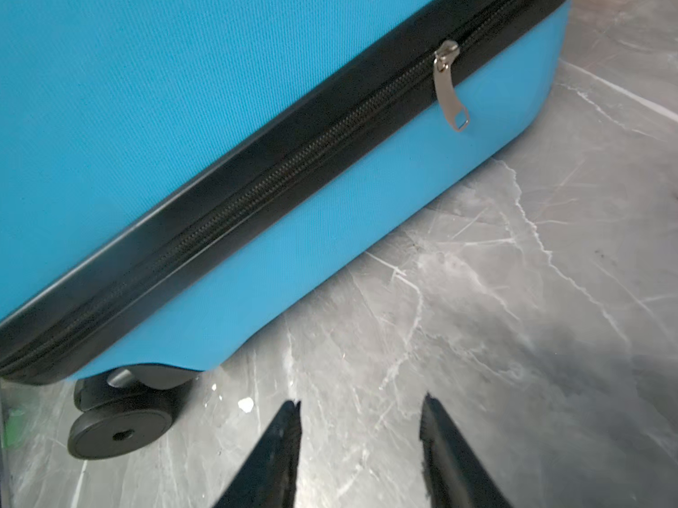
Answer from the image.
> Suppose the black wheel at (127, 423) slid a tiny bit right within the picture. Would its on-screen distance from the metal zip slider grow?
no
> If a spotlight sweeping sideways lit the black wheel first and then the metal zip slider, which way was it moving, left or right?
right
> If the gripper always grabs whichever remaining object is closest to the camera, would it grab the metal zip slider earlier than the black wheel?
yes
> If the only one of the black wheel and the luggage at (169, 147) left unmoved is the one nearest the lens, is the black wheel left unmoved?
no
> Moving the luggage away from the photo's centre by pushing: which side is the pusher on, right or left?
right
